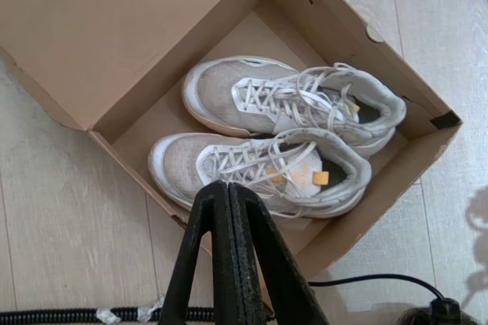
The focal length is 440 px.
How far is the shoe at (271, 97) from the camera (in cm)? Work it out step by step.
Actual size ≈ 28.6 cm
Edges: (184, 83), (403, 118)
Size in the image = √((403 − 184)² + (118 − 83)²) = 222 px
Distance from the camera = focal length × actual size ÷ size in the image = 440 × 28.6 ÷ 222 = 56.7 cm
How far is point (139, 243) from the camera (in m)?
0.630
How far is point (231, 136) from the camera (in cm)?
61.8
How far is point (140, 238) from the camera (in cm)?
63.0
